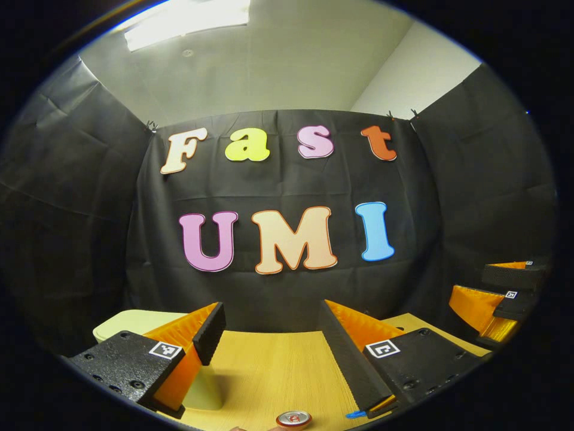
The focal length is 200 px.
Operator: I need to know: is the point at (241, 353) nearer the camera than the point at (307, 330) is?
Robot: yes
Operator: Not the pixel distance, the real one: how far is the point at (268, 272) from the point at (349, 139)? A rough figure will do.
Robot: approx 0.82m
Operator: Between the point at (327, 79) and the point at (128, 222), which is nearer the lens?
Robot: It looks like the point at (128, 222) is nearer.
Operator: From the camera's viewpoint, is the point at (268, 272) closer in than the point at (349, 139)?
Robot: yes
Operator: Compute the depth of the point at (178, 224) in camera coordinates. A rough figure will do.
Robot: Looks like 0.78m.
Operator: distance from the point at (307, 330) to the point at (178, 224)? A rough figure will do.
Robot: About 0.80m, straight-line.
Operator: How far are the point at (327, 79) and the point at (128, 222) from each other? A rough figure will do.
Robot: About 2.07m, straight-line.
